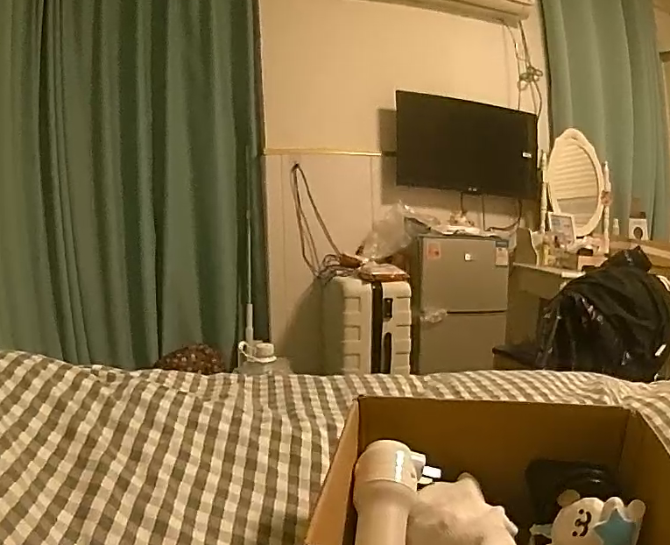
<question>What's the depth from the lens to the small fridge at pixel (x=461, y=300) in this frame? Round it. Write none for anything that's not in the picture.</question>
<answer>2.1 meters</answer>
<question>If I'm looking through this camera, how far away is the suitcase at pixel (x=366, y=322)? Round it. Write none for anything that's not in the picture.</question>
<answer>2.0 meters</answer>
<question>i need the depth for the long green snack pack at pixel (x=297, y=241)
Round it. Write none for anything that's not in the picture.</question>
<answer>none</answer>
